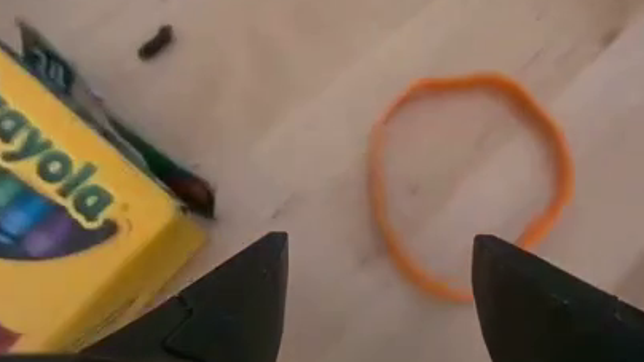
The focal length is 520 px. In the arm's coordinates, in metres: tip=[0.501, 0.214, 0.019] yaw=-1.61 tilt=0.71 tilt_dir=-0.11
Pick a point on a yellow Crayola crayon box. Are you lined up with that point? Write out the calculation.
Yellow Crayola crayon box: pixel (15, 238)
Spot straight below the gripper: (377, 268)
Error right in the image: about -0.077 m
Error up in the image: about 0.002 m
Image right, in the arm's axes = (cos(yaw), sin(yaw)) = (cos(-1.61), sin(-1.61)) = (-0.039, -0.999)
Image up, in the arm's axes = (-sin(yaw), cos(yaw)) = (0.999, -0.039)
Move = error right * image right + error up * image up = -0.077 * (-0.039, -0.999) + 0.002 * (0.999, -0.039) = (0.005, 0.077) m
Target = tip + move = (0.501, 0.214) + (0.005, 0.077) = (0.506, 0.291) m
Distance to move = sqrt(0.005^2 + 0.077^2) = 0.077 m
Lined up (within 0.02 m)? 0.077 >= 0.02, so no
